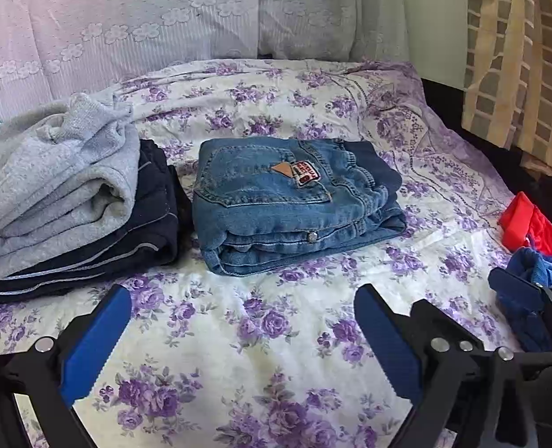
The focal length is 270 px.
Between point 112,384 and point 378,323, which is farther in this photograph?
point 112,384

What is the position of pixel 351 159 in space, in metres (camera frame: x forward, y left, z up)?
(0.309, -0.090, 0.074)

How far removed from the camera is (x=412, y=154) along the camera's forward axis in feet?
1.543

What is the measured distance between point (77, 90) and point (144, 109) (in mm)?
199

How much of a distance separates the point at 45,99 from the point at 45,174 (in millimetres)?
457

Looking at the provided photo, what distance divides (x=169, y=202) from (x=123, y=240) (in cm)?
6.4

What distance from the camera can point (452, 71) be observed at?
539mm

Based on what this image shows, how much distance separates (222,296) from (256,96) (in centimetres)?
36.1

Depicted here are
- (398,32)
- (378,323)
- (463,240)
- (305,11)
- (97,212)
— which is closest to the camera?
(378,323)

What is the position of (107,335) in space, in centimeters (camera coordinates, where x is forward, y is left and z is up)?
(8.1, 6.1, -4.3)

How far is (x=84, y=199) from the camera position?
17.1 cm

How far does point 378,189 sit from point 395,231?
0.065 metres

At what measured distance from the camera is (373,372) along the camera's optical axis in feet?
0.550

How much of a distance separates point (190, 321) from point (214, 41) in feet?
1.649

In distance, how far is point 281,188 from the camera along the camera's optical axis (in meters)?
0.262

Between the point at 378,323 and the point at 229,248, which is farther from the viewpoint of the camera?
the point at 229,248

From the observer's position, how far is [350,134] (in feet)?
1.546

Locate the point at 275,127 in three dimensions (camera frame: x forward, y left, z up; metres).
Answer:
(0.439, -0.001, 0.160)

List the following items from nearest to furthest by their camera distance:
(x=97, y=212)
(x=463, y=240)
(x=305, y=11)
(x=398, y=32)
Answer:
(x=97, y=212) < (x=463, y=240) < (x=305, y=11) < (x=398, y=32)

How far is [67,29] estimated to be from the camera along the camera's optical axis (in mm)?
314

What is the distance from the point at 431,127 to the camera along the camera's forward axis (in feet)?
1.566

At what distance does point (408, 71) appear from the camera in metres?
0.573

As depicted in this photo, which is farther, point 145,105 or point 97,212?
point 145,105
